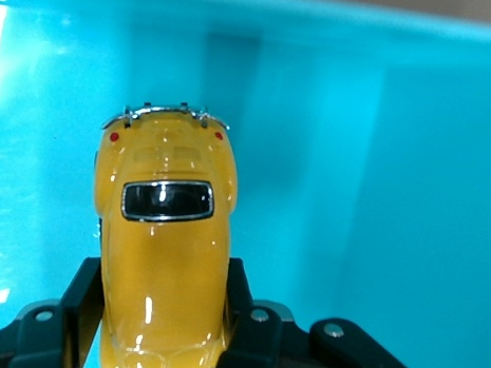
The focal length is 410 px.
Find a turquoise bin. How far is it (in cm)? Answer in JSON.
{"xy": [373, 116], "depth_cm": 23.5}
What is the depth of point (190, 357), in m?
0.122
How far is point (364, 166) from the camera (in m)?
0.241
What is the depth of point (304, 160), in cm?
23.2
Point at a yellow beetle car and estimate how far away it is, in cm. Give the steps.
Pixel: (165, 163)
Opposite edges: (101, 238), (229, 238)
Size in the image = 229 − 101 = 128 px
Real size ≈ 4.0 cm
Distance from the camera = focal length × real size ÷ size in the image = 410 × 4.0 ÷ 128 = 12.8 cm
